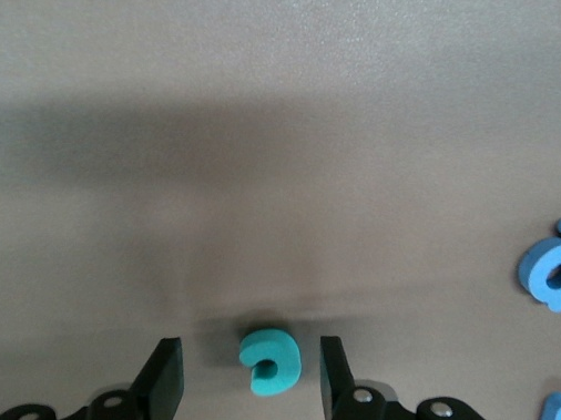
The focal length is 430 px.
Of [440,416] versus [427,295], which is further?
[427,295]

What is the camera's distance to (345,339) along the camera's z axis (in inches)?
6.78

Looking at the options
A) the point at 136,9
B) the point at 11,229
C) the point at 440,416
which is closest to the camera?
the point at 440,416

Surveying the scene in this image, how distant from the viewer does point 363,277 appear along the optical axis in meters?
0.16

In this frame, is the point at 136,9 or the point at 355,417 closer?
the point at 355,417

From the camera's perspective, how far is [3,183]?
0.479 feet

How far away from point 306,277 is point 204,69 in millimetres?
83

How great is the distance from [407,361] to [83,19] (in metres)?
0.17

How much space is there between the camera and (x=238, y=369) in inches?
6.86

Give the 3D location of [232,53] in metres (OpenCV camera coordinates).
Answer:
(-0.015, -0.050, 0.137)

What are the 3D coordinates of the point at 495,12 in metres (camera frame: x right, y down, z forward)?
(0.069, -0.064, 0.136)

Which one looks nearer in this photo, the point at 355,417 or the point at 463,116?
the point at 355,417

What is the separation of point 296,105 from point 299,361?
0.314ft

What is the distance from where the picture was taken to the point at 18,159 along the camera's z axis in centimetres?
14.4

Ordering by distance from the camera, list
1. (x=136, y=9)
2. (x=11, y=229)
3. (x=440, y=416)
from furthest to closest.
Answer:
(x=11, y=229), (x=136, y=9), (x=440, y=416)

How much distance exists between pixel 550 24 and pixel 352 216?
0.297 ft

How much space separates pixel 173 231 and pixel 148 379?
0.164 ft

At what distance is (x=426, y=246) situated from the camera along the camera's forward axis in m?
0.16

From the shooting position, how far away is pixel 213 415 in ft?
0.59

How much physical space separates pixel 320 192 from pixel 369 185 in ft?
0.06

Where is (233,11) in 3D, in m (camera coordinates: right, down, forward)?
(-0.015, -0.062, 0.133)

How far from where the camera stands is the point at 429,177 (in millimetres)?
153

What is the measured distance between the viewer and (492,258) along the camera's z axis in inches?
6.46
